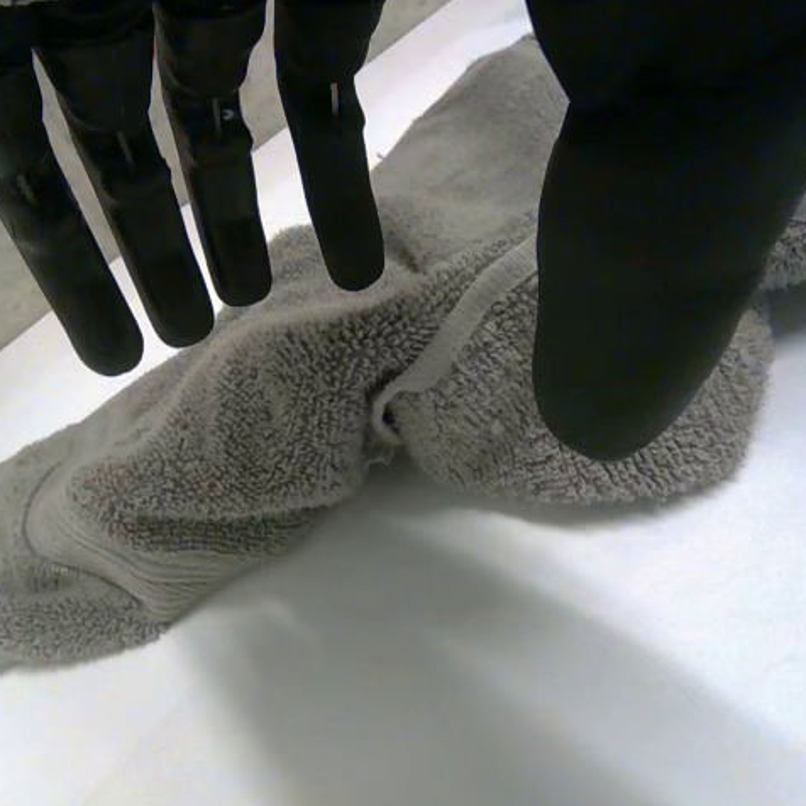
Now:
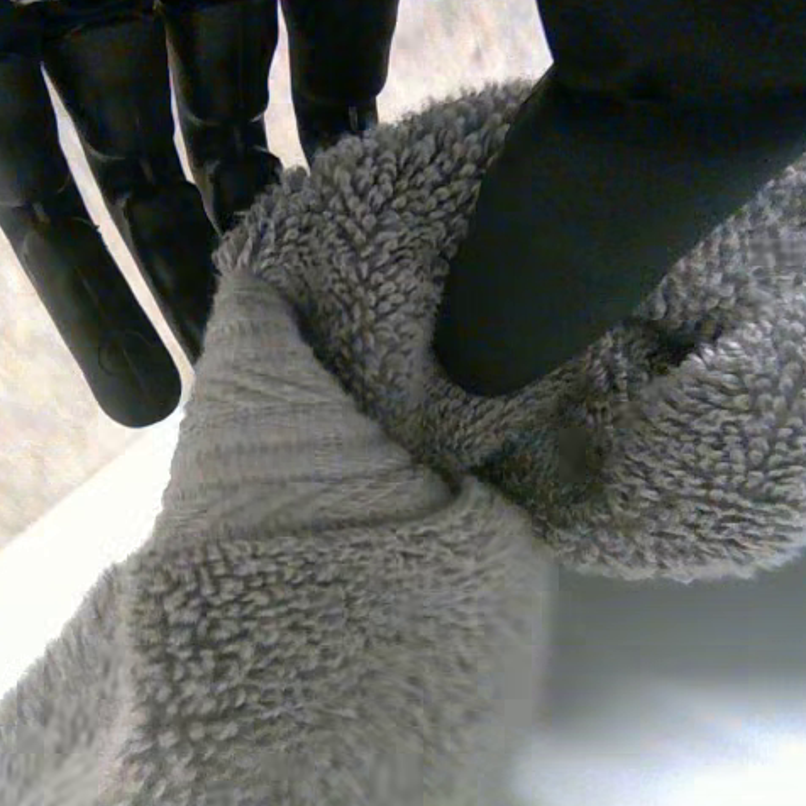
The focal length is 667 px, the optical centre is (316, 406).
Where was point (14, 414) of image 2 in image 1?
out of view
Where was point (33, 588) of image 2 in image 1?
out of view
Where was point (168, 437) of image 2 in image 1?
hidden
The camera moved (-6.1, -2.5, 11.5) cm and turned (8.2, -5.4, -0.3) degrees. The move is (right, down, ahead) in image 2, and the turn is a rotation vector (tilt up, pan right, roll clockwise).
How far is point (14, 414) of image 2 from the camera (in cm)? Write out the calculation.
Same point in image 1: out of view, so can't triangulate
Depth: about 53.7 cm
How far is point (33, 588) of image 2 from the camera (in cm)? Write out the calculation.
Same point in image 1: out of view, so can't triangulate
Depth: about 43.9 cm
